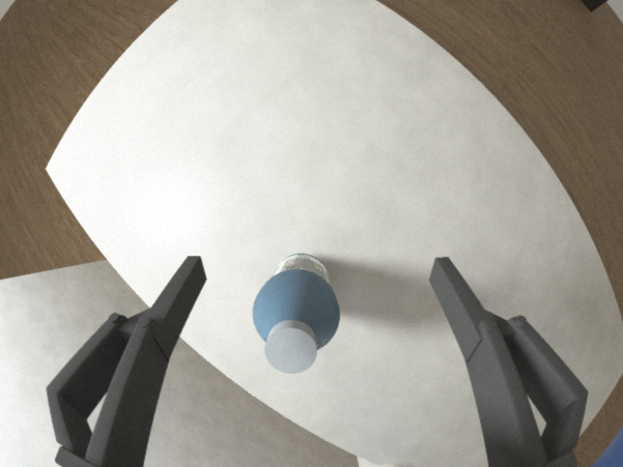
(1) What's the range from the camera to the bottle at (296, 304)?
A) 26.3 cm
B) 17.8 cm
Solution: B) 17.8 cm
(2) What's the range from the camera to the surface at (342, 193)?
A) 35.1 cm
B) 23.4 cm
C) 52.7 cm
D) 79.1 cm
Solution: A) 35.1 cm
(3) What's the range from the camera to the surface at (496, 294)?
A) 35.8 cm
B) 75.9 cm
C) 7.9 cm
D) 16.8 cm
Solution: A) 35.8 cm
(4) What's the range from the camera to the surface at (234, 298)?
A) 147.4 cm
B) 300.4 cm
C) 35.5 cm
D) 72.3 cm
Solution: C) 35.5 cm
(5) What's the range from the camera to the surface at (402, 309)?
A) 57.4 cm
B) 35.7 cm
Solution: B) 35.7 cm
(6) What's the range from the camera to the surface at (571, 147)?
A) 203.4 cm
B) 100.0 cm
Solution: B) 100.0 cm
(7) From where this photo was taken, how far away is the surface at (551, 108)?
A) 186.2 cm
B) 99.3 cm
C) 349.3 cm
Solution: B) 99.3 cm
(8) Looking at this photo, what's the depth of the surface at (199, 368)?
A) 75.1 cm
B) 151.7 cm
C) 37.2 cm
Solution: A) 75.1 cm
